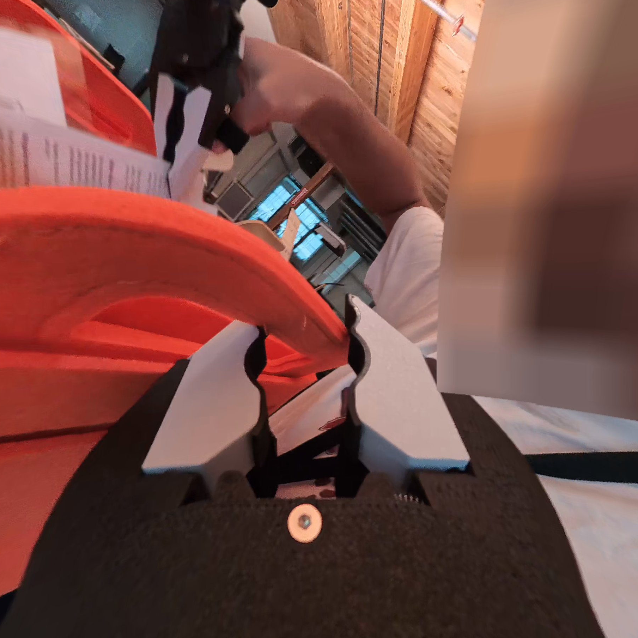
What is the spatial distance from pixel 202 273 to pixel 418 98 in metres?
4.646

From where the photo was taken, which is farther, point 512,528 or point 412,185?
point 412,185

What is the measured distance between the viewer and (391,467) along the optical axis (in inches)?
2.59

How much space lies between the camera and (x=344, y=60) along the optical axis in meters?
4.025

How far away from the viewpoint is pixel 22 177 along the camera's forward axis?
20.2 cm

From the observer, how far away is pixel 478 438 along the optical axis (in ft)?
0.226

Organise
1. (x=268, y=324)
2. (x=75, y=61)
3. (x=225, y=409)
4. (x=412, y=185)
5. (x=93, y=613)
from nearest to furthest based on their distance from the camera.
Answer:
(x=93, y=613)
(x=225, y=409)
(x=268, y=324)
(x=75, y=61)
(x=412, y=185)

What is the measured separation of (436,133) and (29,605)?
479.1 cm

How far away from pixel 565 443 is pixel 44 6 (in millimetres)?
4914

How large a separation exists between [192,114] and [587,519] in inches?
15.55

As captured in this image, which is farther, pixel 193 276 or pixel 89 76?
pixel 89 76

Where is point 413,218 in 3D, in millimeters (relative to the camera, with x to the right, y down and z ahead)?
(136, -146, 423)

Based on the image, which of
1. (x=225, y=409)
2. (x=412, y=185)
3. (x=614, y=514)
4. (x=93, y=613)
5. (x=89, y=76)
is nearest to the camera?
(x=93, y=613)

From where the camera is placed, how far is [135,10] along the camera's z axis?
3164mm

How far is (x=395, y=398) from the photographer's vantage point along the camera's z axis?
3.11 inches

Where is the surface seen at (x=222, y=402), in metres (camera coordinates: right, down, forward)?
(-0.027, 0.023, 0.076)

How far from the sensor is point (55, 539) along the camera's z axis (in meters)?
0.049

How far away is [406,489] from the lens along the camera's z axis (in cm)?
6.5

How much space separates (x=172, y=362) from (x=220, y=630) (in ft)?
0.293

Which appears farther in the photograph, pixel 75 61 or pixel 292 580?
pixel 75 61

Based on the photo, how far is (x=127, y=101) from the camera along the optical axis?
316 millimetres

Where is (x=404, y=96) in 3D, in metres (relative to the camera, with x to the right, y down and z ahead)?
(0.967, -2.544, 3.359)

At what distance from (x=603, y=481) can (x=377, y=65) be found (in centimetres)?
485.2
